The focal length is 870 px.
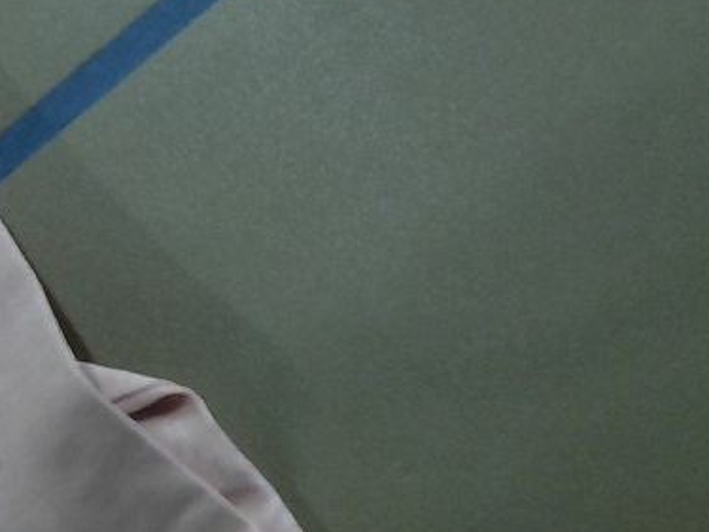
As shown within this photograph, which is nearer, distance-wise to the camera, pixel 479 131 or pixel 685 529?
pixel 685 529

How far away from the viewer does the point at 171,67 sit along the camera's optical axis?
0.637 ft

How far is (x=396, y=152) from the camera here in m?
0.18

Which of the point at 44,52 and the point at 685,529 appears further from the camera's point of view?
the point at 44,52

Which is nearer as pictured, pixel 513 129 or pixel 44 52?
pixel 513 129

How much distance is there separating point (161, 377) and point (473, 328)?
0.06 metres

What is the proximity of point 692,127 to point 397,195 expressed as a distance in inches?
2.26

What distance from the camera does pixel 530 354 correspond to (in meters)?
0.17

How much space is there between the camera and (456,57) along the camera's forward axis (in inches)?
7.26

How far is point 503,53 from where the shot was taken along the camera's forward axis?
183 millimetres

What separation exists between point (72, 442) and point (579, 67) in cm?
12.7

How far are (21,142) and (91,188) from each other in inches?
0.85

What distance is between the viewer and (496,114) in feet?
0.59

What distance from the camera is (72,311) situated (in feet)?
0.60

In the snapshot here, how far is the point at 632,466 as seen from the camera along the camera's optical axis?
158 millimetres

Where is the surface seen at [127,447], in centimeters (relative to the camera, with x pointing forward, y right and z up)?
(17.2, -4.6, -3.7)

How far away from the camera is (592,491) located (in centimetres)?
15.8

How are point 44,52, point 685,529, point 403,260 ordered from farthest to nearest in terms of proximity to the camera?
point 44,52 → point 403,260 → point 685,529

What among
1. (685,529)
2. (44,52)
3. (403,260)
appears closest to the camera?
(685,529)

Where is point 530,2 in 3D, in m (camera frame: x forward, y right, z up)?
(0.185, 0.036, 0.054)

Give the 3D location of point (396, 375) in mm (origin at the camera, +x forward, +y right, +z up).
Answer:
(169, 8, -21)

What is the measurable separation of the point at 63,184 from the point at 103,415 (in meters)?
0.05

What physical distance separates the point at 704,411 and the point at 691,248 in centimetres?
3.0
